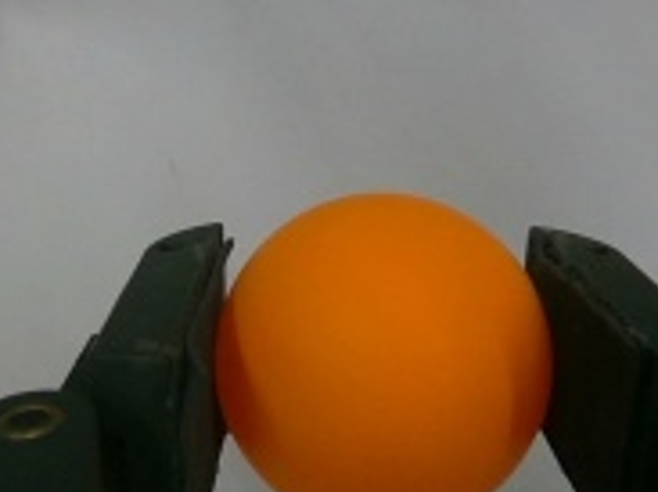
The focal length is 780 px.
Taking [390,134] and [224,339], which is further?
[390,134]

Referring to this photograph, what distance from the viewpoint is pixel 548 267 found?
0.083 meters

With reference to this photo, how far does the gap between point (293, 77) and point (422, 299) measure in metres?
0.129

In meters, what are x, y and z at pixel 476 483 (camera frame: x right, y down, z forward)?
(0.014, 0.022, 0.072)

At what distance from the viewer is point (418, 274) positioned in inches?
2.81

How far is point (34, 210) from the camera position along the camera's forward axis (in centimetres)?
17.2

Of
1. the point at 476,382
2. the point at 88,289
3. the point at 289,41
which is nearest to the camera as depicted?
the point at 476,382

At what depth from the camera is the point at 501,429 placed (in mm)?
71

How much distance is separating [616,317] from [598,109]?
14.0 centimetres

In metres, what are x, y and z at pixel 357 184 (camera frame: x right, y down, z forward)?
(0.007, -0.014, 0.183)

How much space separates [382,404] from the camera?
6.8cm

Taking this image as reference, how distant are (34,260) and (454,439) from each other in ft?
0.412

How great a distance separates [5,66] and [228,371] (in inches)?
5.41

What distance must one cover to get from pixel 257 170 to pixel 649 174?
96 millimetres

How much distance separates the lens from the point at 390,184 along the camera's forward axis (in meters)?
0.184

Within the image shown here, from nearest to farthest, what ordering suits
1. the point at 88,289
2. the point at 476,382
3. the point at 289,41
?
the point at 476,382 < the point at 88,289 < the point at 289,41

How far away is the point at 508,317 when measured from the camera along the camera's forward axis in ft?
0.242

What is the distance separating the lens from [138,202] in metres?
0.175

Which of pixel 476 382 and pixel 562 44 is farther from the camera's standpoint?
pixel 562 44

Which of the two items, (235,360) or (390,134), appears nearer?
(235,360)

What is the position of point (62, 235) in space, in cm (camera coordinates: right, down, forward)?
(-5.9, -0.2, 17.1)

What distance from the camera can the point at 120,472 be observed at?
0.206 ft

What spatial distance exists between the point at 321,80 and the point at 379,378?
133 mm
